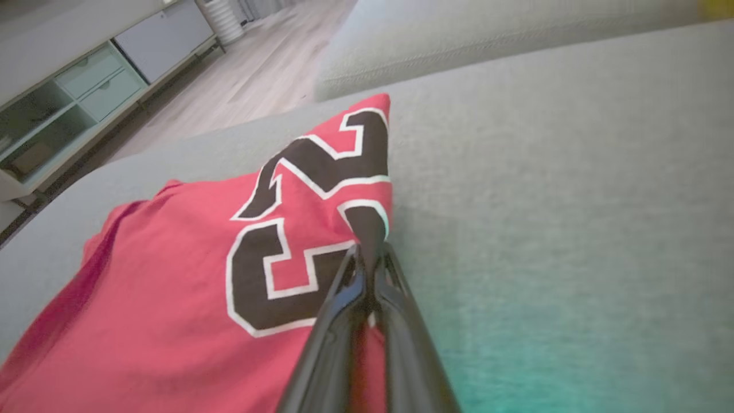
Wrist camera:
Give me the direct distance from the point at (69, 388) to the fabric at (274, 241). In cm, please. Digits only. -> 12.4
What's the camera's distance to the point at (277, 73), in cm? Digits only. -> 165.0
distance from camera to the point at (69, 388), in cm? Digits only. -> 12.1
